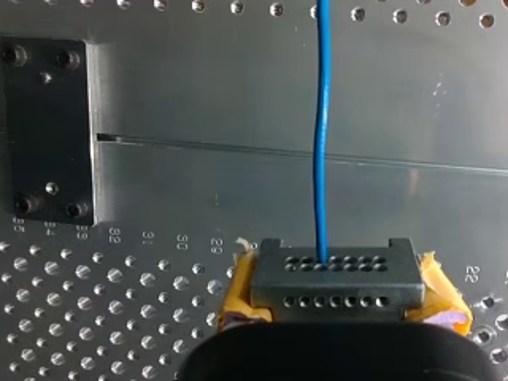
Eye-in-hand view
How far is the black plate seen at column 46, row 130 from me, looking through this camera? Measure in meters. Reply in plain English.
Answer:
The distance between the lens and the black plate seen at column 46, row 130 is 0.261 m.
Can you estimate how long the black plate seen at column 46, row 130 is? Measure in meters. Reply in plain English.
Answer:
The overall length of the black plate seen at column 46, row 130 works out to 0.098 m.
